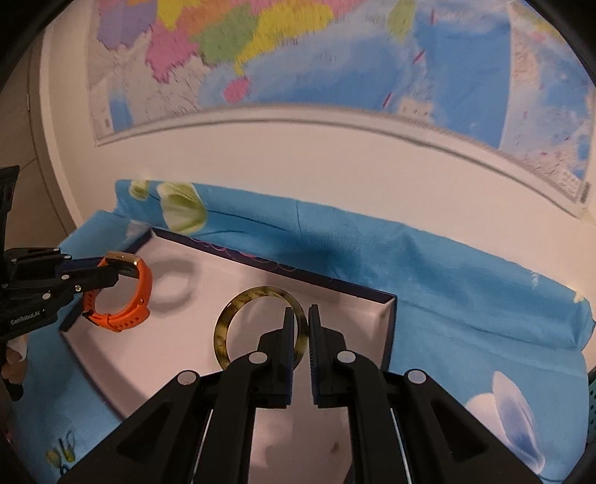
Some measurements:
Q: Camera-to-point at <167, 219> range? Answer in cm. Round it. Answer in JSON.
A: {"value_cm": 35}
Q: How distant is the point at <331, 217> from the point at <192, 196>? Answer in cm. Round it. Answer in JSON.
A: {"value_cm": 21}
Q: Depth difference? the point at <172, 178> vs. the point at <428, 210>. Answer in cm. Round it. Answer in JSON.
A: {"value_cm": 12}
